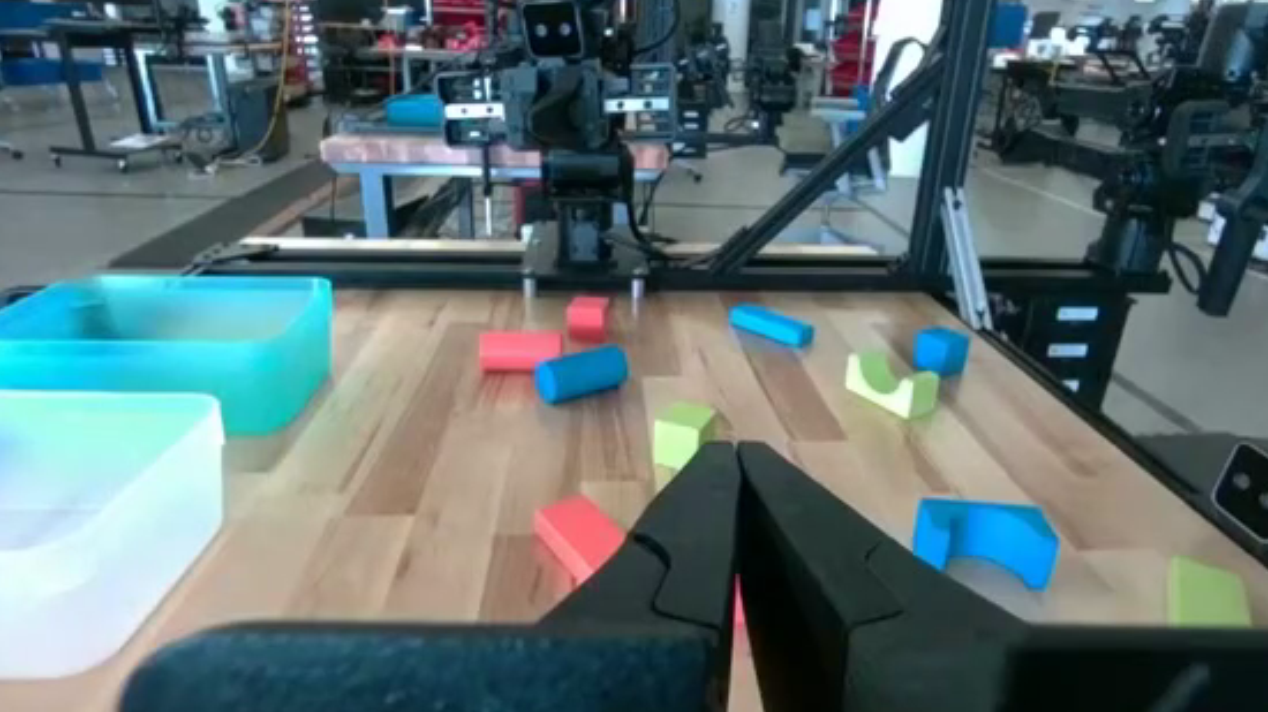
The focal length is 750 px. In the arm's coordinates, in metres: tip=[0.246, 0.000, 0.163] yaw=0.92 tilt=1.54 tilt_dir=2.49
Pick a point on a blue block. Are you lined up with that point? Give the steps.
Blue block: pixel (987, 531)
Spot straight below the gripper: below the image
Error right in the image ≈ 0.152 m
Error up in the image ≈ 0.221 m
Image right, in the arm's axes = (cos(yaw), sin(yaw)) = (cos(0.92), sin(0.92)) = (0.606, 0.796)
Image up, in the arm's axes = (-sin(yaw), cos(yaw)) = (-0.796, 0.606)
Move = error right × image right + error up × image up = 0.152 × (0.606, 0.796) + 0.221 × (-0.796, 0.606) = (-0.084, 0.255) m
New position = tip + move = (0.246, 0.000) + (-0.084, 0.255) = (0.162, 0.255) m
Length of the move = √((-0.084)² + 0.255²) = 0.268 m
Lined up (within 0.02 m)? 0.268 ≥ 0.02, so no
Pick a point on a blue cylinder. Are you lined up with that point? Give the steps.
Blue cylinder: pixel (584, 374)
Spot straight below the gripper: below the image
Error right in the image ≈ -0.071 m
Error up in the image ≈ 0.383 m
Image right, in the arm's axes = (cos(yaw), sin(yaw)) = (cos(0.92), sin(0.92)) = (0.606, 0.796)
Image up, in the arm's axes = (-sin(yaw), cos(yaw)) = (-0.796, 0.606)
Move = error right × image right + error up × image up = -0.071 × (0.606, 0.796) + 0.383 × (-0.796, 0.606) = (-0.348, 0.176) m
New position = tip + move = (0.246, 0.000) + (-0.348, 0.176) = (-0.102, 0.176) m
Length of the move = √((-0.348)² + 0.176²) = 0.390 m
Lined up (within 0.02 m)? 0.390 ≥ 0.02, so no
